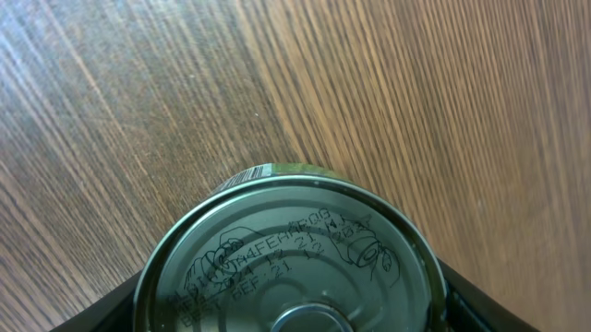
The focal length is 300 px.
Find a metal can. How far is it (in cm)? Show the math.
Location: (294, 254)
Edges: (157, 247), (428, 247)
Span in pixels = 428 - 157 = 271 px
Actual span ~ 6.7 cm
Depth = focal length * actual span / span in pixels = 300 * 6.7 / 271 = 7.4 cm
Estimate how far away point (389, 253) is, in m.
0.075
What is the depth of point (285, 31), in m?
0.096
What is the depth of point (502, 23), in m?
0.115
